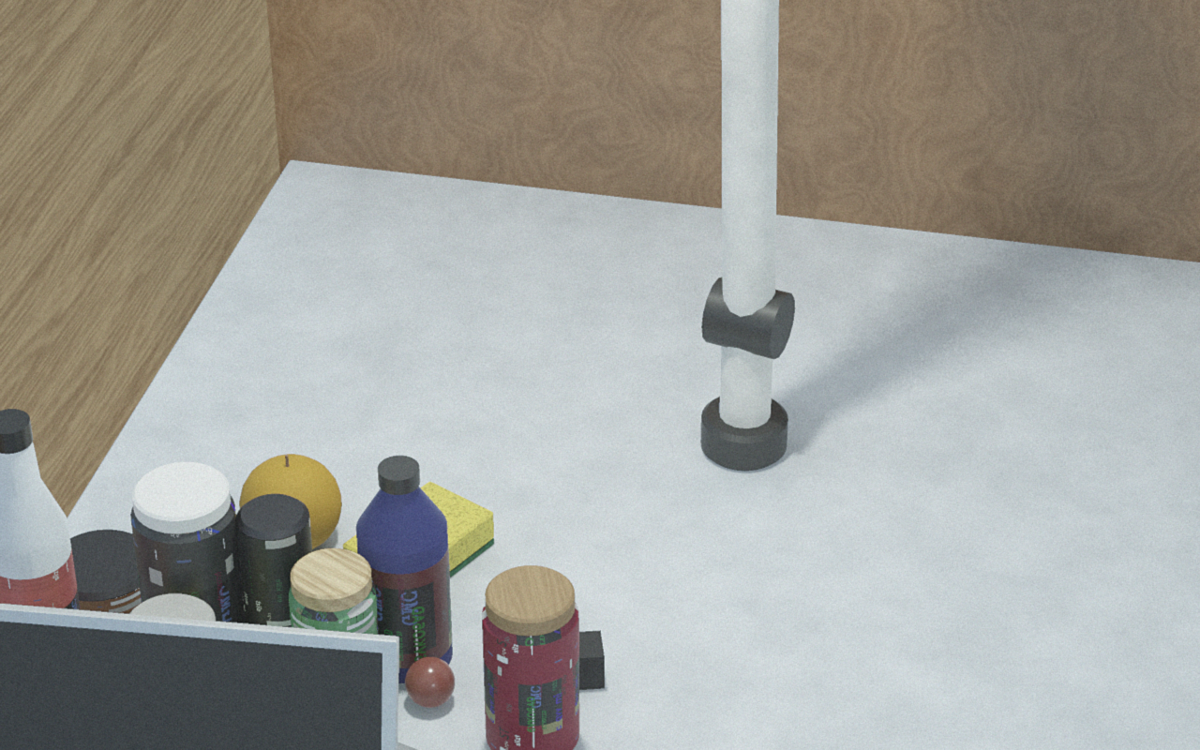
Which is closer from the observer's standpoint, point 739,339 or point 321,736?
point 321,736

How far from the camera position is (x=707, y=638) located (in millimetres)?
1992

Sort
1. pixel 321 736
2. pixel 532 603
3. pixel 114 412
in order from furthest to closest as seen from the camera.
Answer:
1. pixel 114 412
2. pixel 532 603
3. pixel 321 736

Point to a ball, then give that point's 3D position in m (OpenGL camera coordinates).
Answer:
(429,682), at (-0.122, -0.221, -1.906)

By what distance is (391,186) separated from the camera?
99.85 inches

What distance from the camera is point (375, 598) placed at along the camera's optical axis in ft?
6.17

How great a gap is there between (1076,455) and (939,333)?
203 millimetres

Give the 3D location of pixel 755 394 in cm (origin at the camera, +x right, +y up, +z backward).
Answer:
(12.5, -1.5, -213.5)

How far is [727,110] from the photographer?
1.98 m

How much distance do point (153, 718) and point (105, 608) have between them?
0.29m

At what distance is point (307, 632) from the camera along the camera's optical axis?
66.30 inches

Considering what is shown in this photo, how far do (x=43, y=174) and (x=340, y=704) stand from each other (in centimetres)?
250.7

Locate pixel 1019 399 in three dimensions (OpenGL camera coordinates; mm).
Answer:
(356, -21, -2247)

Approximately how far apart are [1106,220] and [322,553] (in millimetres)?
892

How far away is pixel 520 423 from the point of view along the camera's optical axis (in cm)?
221.9

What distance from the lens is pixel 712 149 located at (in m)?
2.47

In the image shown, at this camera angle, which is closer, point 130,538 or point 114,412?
point 130,538

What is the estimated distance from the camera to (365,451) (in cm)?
218.6
